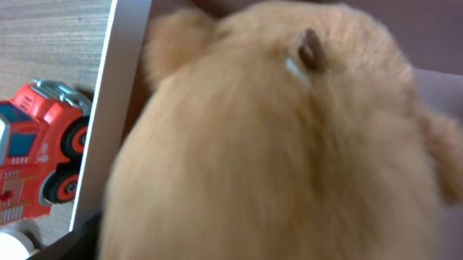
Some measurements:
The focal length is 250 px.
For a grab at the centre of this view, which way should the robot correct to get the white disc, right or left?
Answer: Left.
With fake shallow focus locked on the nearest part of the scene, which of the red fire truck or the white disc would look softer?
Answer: The white disc.
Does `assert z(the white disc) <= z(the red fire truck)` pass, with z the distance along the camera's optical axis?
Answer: No.
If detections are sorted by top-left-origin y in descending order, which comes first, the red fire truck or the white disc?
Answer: The white disc.
